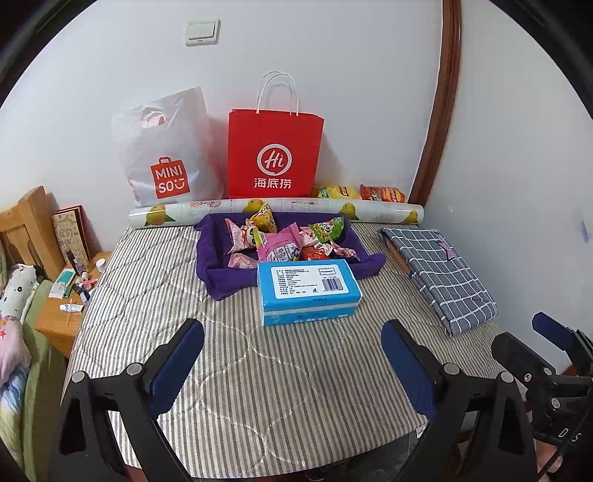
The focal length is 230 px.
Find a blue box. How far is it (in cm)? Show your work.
Location: (310, 291)
Opposite edges: (259, 294), (358, 285)
Span in pixels = √((358 - 259)² + (294 - 285)²) = 99 px
True span ≈ 15.6 cm
Distance = focal length × true span / span in pixels = 230 × 15.6 / 99 = 36.2 cm
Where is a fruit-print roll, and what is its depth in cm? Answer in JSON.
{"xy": [302, 205], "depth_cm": 56.2}
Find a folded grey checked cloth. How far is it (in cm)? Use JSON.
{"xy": [439, 274], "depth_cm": 45.2}
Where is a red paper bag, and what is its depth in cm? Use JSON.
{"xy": [274, 152], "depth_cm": 50.6}
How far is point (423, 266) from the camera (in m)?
0.454
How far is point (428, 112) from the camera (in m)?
0.593
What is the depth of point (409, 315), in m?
0.391
